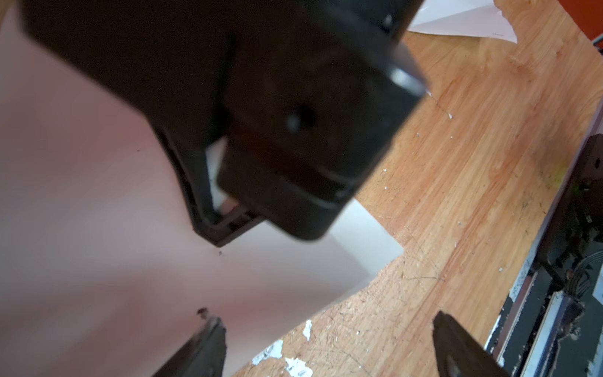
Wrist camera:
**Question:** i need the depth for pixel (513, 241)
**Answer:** 233 mm.

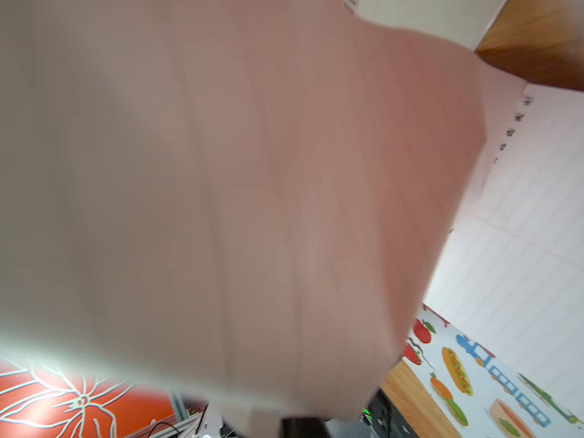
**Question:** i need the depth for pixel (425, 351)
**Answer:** 308 mm.

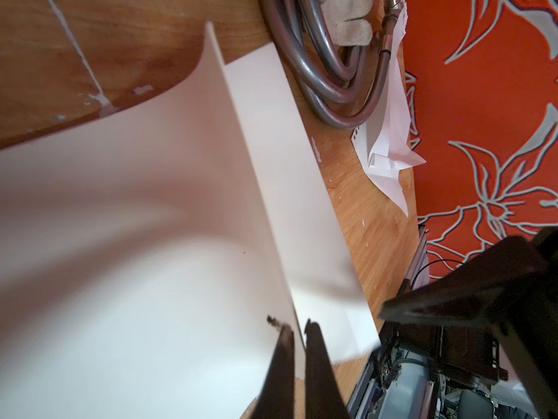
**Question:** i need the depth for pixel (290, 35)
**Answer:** 176 mm.

